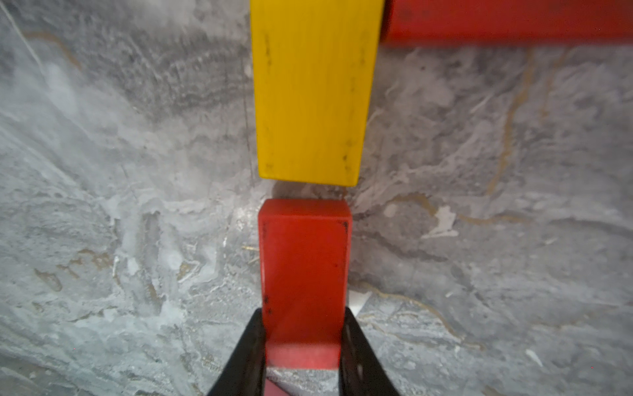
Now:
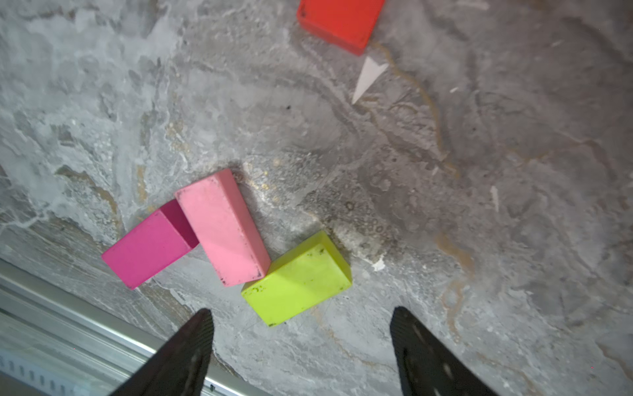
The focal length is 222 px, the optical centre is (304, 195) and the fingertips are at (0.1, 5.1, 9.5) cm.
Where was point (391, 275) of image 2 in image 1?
out of view
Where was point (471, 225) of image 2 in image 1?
[517, 378]
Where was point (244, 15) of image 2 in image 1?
[227, 288]
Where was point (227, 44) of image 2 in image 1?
[222, 307]
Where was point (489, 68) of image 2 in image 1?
[480, 273]
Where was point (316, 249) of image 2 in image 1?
out of view
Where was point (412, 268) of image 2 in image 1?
out of view
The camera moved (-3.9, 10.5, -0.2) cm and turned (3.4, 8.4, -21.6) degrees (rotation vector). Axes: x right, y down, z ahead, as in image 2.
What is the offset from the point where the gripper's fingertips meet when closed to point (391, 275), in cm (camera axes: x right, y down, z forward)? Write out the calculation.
Same point in image 1: out of view, so can't triangulate
Depth ≈ 13.2 cm
Right of the camera ≈ 5.2 cm
Down from the camera ≈ 4.4 cm
Offset = (right, down, depth) − fingertips = (5.2, 4.4, 13.2) − (0.1, 5.1, 9.5) = (5.1, -0.7, 3.7) cm
Between the fingers? no
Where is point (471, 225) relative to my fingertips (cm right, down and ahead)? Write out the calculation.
Same point in image 1: (517, 378)
Lens distortion: small
Corrected for the turn = (517, 378) rotated by (-3.4, -8.4, 21.6) degrees = (395, 440)
Shift in y = 440 − 225 = 215 px
Pixels from centre = 440 − 195 = 245 px
Depth = (focal length × move down − pixels from centre × move ahead) / shift = (222 × 10.5 − 245 × (-0.2)) / 215 = (2331 − (-49)) / 215 = 2380 / 215 = 11.1 cm
Right of the camera ≈ 8.5 cm
Down from the camera ≈ 1.4 cm
Offset = (right, down, depth) − fingertips = (8.5, 1.4, 11.1) − (0.1, 5.1, 9.5) = (8.4, -3.7, 1.6) cm
Between the fingers? no
